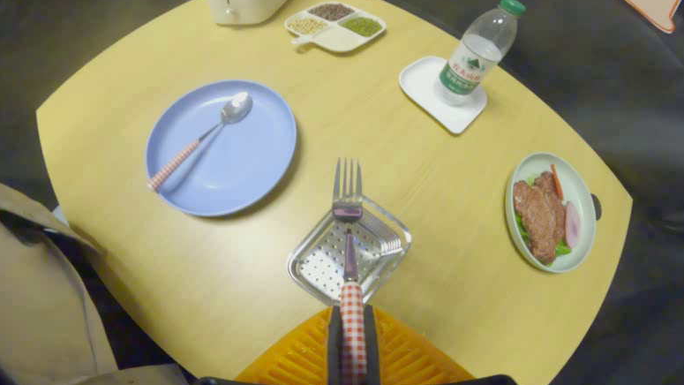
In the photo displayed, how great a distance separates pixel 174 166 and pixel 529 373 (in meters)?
0.612

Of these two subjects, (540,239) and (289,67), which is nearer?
(540,239)

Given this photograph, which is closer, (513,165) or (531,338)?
(531,338)

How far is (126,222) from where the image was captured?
330 millimetres

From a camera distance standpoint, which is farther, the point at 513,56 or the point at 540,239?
the point at 513,56

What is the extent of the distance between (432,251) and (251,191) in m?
0.241

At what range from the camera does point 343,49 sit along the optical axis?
0.429 m

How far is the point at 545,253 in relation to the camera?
321 mm

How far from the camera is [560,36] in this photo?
35.6cm

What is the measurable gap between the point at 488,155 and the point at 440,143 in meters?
0.081

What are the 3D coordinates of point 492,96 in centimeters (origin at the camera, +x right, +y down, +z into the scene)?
(26.6, -20.0, 44.3)

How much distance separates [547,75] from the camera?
1.498 ft

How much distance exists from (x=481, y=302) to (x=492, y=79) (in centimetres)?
44.8

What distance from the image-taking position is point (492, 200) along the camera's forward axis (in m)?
0.376

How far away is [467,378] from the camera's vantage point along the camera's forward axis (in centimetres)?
7.0

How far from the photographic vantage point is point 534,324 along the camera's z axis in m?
0.313

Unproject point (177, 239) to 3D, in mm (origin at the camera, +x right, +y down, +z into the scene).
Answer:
(-215, 69, 330)
